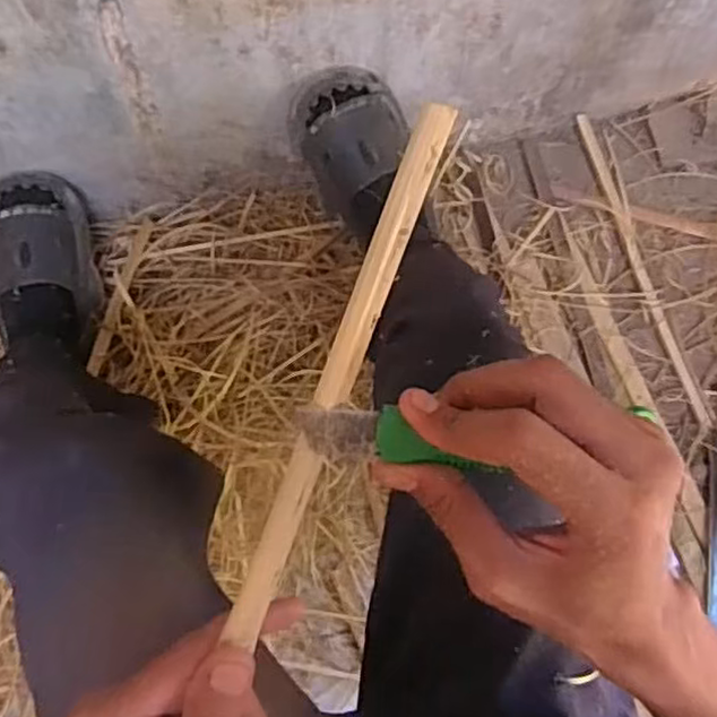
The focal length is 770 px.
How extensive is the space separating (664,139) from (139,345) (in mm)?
771

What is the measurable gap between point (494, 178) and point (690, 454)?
447 mm

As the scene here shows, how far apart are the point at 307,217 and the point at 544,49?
36.1cm

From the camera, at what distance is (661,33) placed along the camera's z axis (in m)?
0.959

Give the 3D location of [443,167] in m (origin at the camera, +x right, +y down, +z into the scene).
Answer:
(0.115, -0.257, 1.031)

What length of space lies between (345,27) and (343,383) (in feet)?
2.139

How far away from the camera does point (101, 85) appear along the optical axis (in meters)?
0.806

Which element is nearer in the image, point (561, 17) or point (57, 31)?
point (57, 31)

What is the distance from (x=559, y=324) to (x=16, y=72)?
26.94 inches

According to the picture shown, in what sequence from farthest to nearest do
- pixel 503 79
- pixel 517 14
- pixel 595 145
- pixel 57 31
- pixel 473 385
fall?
1. pixel 595 145
2. pixel 503 79
3. pixel 517 14
4. pixel 57 31
5. pixel 473 385

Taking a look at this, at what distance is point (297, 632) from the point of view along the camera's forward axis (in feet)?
2.894

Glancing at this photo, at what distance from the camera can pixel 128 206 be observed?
1001mm

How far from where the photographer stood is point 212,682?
295 millimetres

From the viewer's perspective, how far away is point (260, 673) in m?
0.583

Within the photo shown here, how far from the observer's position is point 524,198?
1.057 m

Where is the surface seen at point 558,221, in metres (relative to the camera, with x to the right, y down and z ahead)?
(0.270, -0.186, 1.036)

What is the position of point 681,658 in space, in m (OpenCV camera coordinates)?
(0.136, 0.126, 0.323)

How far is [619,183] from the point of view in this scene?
1063 mm

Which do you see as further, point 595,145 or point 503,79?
point 595,145

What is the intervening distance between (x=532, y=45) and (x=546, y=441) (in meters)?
0.787

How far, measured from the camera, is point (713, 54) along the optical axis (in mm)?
1042

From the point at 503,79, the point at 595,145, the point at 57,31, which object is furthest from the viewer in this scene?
the point at 595,145
